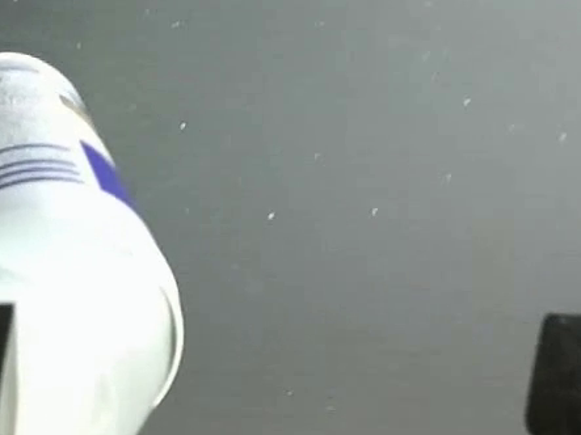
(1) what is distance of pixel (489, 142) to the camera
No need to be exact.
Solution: 44 cm.
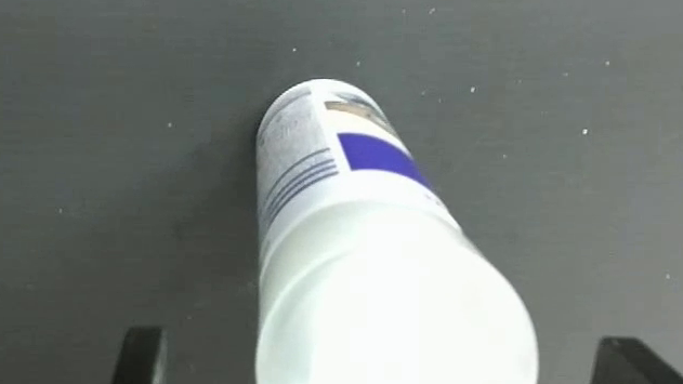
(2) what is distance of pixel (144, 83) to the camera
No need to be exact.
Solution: 36 cm.
